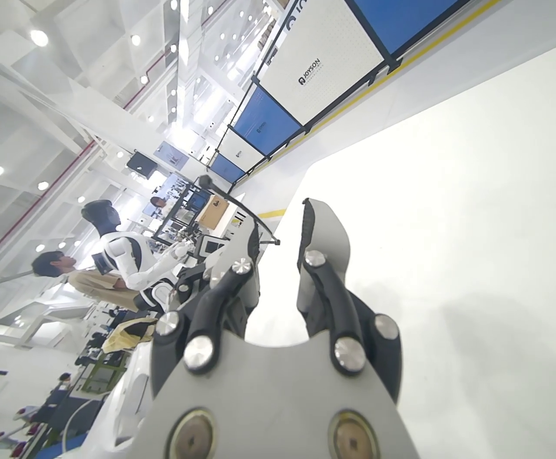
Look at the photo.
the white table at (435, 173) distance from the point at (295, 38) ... 2.63 m.
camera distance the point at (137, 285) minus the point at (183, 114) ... -3.74 m.
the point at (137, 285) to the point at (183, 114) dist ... 5.07 m.
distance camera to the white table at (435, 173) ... 0.30 m.
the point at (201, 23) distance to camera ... 3.93 m.
